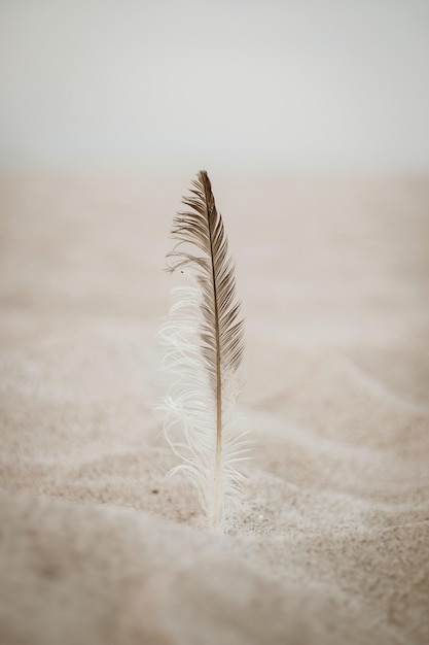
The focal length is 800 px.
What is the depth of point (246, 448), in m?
0.353
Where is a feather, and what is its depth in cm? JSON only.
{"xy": [206, 359], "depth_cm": 28.1}
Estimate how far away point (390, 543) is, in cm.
26.9
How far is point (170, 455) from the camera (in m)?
0.331
